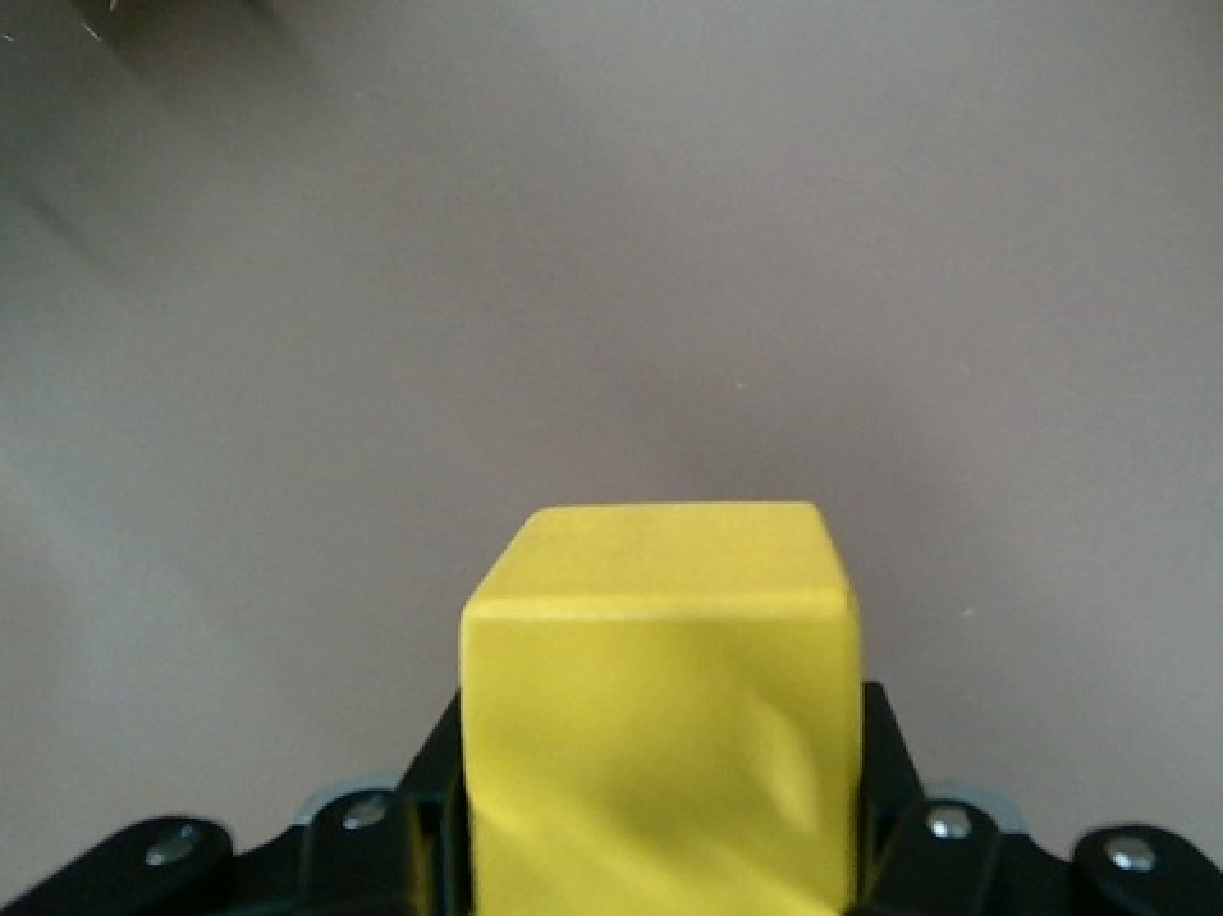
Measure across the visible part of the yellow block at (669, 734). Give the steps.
True span ≈ 5.0 cm
Edges: (463, 740), (857, 729)
Apparent span = √((857 - 463)² + (740 - 729)²) = 394 px
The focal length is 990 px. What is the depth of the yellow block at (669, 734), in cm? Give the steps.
Distance = focal length × true span / apparent span = 990 × 5.0 / 394 = 12.6 cm
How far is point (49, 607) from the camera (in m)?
0.59
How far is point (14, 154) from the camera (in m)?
0.53
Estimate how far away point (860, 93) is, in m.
0.48
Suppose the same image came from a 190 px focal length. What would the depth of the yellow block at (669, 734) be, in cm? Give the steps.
Distance = focal length × true span / apparent span = 190 × 5.0 / 394 = 2.4 cm
